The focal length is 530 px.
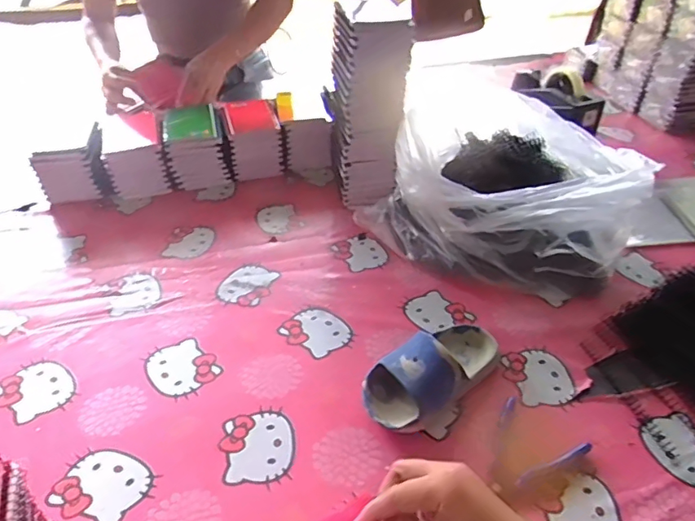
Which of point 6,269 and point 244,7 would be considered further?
point 244,7

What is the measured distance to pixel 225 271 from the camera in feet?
2.428

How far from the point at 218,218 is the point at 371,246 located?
0.839 feet

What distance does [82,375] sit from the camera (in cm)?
59.9

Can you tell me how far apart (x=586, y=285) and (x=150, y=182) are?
2.257ft

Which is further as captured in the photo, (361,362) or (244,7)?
(244,7)

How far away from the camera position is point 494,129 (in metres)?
0.902

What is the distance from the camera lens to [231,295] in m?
0.708

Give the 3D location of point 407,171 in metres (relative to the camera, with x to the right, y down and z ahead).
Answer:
(0.083, -0.123, 0.724)

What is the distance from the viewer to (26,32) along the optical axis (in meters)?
1.548

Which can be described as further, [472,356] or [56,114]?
[56,114]

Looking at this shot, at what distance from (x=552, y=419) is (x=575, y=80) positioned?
76.5 centimetres

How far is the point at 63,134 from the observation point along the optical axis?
105.8cm

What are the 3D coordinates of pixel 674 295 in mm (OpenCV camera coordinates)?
(398, 43, 641)

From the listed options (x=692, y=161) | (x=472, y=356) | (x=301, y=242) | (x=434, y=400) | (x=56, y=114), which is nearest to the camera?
(x=434, y=400)

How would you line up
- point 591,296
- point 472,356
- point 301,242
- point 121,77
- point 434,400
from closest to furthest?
point 434,400
point 472,356
point 591,296
point 301,242
point 121,77

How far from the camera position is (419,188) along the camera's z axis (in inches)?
28.40

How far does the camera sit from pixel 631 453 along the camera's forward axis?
521mm

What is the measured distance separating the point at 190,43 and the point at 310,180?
64.2cm

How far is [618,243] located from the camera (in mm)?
750

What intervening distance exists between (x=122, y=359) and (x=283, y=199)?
37.5 centimetres

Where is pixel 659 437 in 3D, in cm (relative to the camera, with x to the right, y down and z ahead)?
(31.7, 18.0, 53.3)

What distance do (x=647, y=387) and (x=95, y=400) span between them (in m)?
0.605
